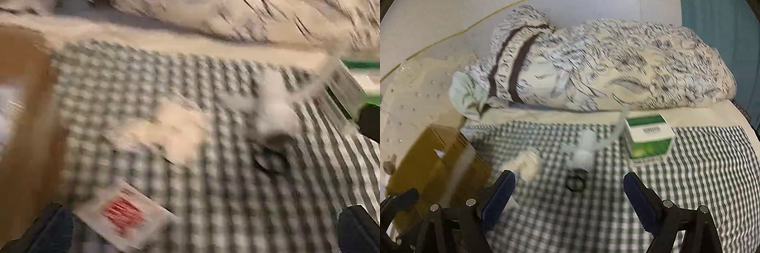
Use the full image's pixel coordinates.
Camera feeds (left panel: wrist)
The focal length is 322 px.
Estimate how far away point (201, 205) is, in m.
0.293
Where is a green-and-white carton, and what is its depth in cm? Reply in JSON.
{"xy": [369, 84], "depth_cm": 35.2}
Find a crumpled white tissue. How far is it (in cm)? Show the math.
Position in the image: (165, 131)
Edge pixels: (153, 150), (167, 98)
Size in the image = √((167 − 153)² + (150 − 98)²) = 54 px
True size ≈ 5.5 cm
Distance from the camera = focal length × true size ÷ size in the image = 322 × 5.5 ÷ 54 = 32.8 cm
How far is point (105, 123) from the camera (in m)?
0.350
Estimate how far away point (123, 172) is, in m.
0.309
